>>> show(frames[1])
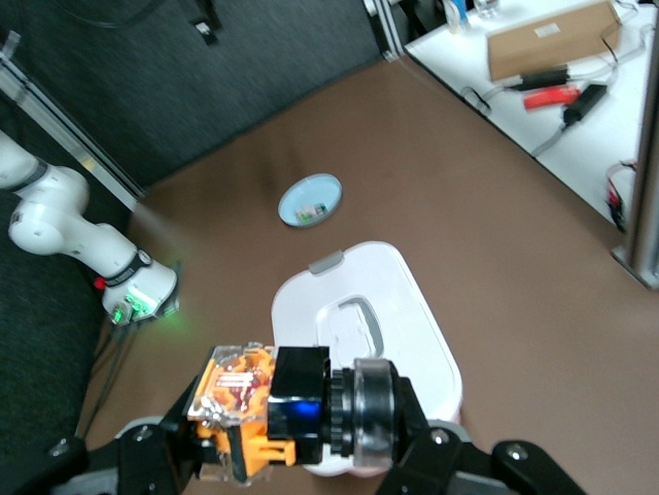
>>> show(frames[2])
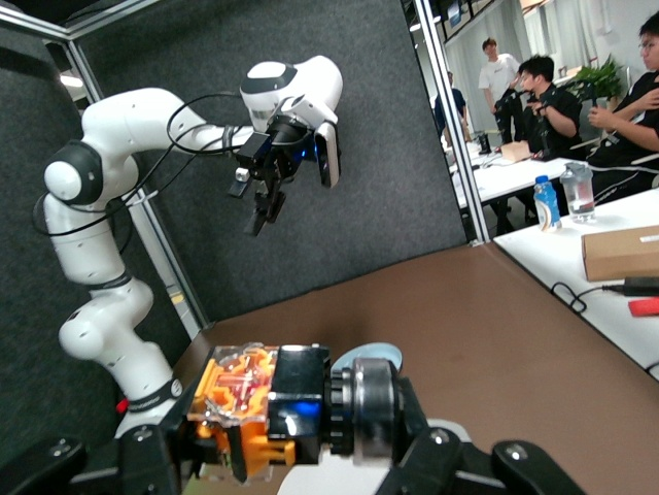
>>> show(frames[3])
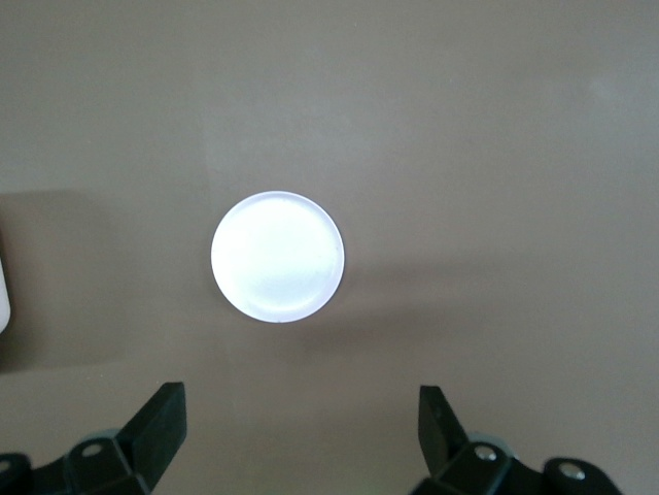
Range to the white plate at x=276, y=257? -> 57.2 centimetres.
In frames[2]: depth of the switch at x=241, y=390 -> 12.6 centimetres.
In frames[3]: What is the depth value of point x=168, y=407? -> 13.5 centimetres.
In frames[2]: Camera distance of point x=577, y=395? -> 69.1 centimetres.
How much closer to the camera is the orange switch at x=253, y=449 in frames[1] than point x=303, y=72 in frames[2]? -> 59.5 centimetres.
